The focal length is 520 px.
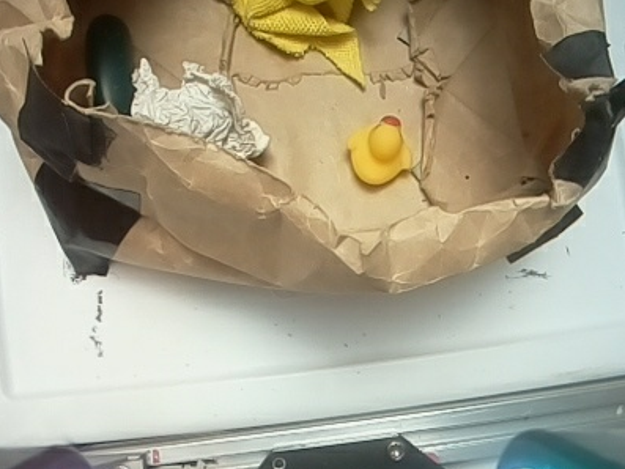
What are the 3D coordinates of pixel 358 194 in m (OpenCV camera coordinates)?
(0.025, -0.022, 0.296)

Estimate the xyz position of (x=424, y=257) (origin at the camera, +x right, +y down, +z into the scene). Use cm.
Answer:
(3.7, 0.7, 17.5)

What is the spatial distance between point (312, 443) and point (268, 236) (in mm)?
146

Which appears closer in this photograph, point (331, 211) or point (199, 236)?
point (199, 236)

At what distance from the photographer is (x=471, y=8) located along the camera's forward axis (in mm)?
309

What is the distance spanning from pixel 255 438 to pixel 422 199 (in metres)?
0.160

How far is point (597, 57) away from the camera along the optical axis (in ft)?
0.626

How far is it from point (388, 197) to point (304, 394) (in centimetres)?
11.8

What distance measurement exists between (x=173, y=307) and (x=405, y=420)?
141 millimetres

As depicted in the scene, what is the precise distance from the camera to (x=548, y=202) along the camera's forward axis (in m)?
0.182

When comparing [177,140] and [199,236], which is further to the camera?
[199,236]

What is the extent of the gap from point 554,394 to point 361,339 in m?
0.110

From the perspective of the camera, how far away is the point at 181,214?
0.190 m

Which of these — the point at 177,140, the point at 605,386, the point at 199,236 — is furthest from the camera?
the point at 605,386

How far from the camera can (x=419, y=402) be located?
275 millimetres

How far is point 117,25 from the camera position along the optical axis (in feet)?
0.978

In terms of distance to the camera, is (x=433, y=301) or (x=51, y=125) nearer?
(x=51, y=125)

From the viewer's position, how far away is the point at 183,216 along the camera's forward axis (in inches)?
7.46

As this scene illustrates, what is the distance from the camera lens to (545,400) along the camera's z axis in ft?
0.906

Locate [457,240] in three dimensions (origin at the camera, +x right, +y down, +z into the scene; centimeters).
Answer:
(4.9, 0.2, 17.9)

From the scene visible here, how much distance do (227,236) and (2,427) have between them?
0.638ft

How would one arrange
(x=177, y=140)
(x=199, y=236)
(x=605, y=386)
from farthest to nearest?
(x=605, y=386), (x=199, y=236), (x=177, y=140)

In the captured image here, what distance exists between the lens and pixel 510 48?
0.997 ft
